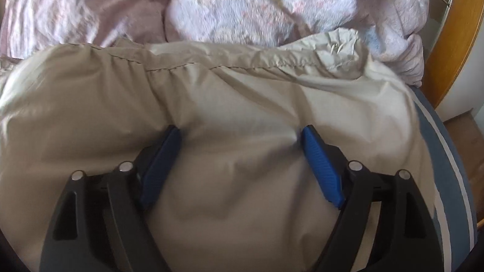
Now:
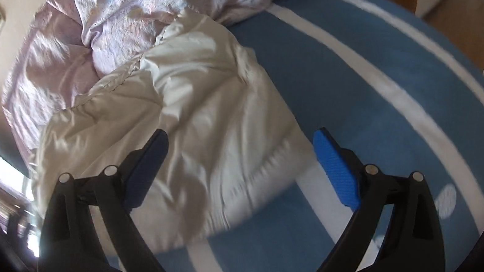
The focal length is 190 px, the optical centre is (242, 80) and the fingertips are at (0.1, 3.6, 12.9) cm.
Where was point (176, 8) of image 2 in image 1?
[319, 28]
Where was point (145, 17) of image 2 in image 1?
[285, 12]
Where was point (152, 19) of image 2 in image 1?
[292, 20]
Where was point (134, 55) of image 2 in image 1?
[246, 43]
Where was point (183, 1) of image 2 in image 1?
[332, 28]
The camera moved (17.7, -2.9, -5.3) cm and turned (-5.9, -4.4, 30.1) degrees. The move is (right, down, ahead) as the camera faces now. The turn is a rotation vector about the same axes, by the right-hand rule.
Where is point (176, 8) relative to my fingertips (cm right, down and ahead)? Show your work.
In image 1: (319, 28)
Lens distortion: too large to triangulate
Depth by eye ≈ 27.9 cm
Right of the camera ≈ -10.7 cm
Down from the camera ≈ -11.8 cm
Offset = (right, down, depth) - fingertips = (-10.7, -11.8, 27.9) - (0.1, 3.6, 12.9) = (-10.8, -15.4, 15.0) cm
Between the fingers? no
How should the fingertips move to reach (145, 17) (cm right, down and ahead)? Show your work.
In image 1: (285, 12)
Lens distortion: too large to triangulate
Depth by eye ≈ 27.4 cm
Right of the camera ≈ -16.1 cm
Down from the camera ≈ -10.6 cm
Offset = (right, down, depth) - fingertips = (-16.1, -10.6, 27.4) - (0.1, 3.6, 12.9) = (-16.2, -14.2, 14.5) cm
Between the fingers? no
